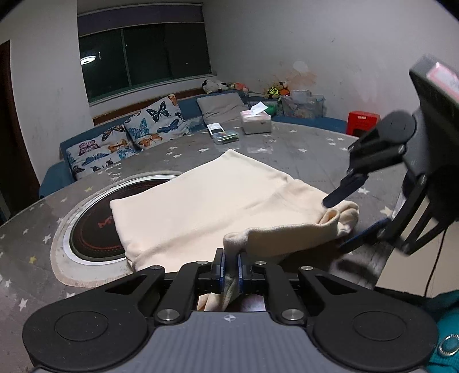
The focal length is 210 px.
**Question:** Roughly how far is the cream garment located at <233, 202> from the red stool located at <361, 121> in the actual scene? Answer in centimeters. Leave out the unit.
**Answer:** 181.1

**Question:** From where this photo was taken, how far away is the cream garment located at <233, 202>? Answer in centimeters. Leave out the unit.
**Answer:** 31.0

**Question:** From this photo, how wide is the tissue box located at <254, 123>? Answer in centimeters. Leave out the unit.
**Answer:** 5.8

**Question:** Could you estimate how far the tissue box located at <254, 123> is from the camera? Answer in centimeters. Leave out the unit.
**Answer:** 61.4

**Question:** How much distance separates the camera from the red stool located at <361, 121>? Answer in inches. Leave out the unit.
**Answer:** 60.1

